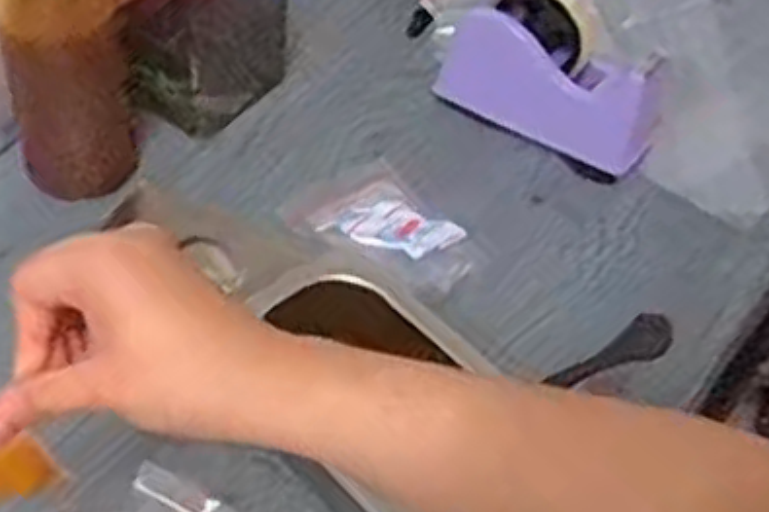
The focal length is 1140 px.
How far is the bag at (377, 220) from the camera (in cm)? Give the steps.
Endpoints: (314, 190), (472, 272)
Real size ≈ 12.1 cm
Size in the image = √((472 − 314)² + (272 − 190)²) = 178 px
Depth = focal length × real size ÷ size in the image = 1140 × 12.1 ÷ 178 = 77.5 cm
